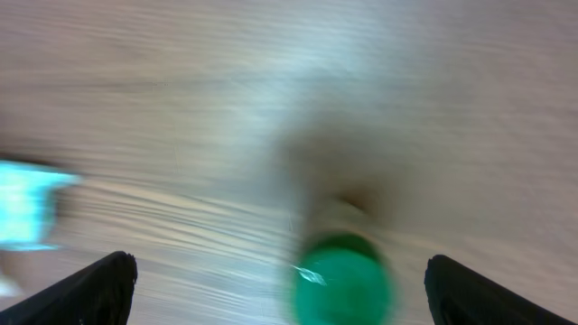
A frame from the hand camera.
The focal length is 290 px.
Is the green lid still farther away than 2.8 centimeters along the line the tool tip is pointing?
yes
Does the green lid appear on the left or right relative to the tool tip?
right
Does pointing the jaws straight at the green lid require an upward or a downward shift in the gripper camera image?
down
